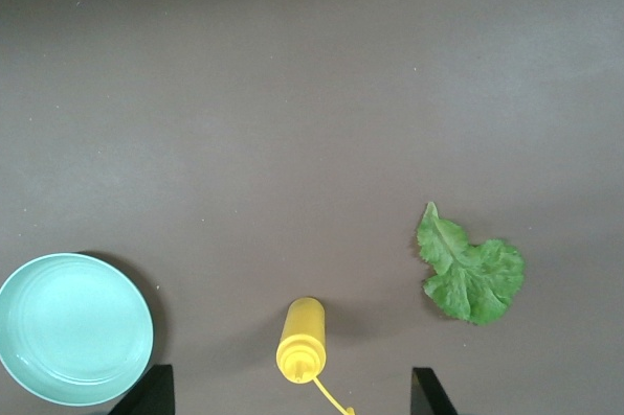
Prompt: Poking the green lettuce leaf at pixel (474,284) so it drifts away from the yellow squeeze bottle at pixel (301,353): right or left side, as the camera sees it?
Response: Left.

Prompt: If the image were wrongly displayed as its mirror image, which way would one look from the green lettuce leaf at pixel (474,284) to find the yellow squeeze bottle at pixel (301,353), right or left?
Response: Right.

